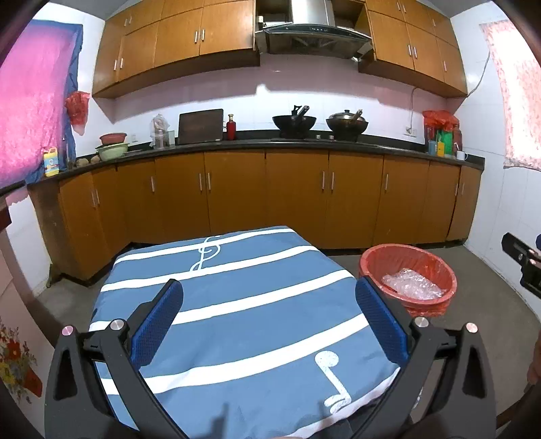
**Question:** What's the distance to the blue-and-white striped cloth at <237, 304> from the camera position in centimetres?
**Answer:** About 35.8 centimeters

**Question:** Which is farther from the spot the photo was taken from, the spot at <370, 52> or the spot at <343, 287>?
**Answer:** The spot at <370, 52>

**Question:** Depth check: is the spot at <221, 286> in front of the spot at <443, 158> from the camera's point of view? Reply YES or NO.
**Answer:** YES

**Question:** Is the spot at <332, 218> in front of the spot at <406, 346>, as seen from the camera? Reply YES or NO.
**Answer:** NO

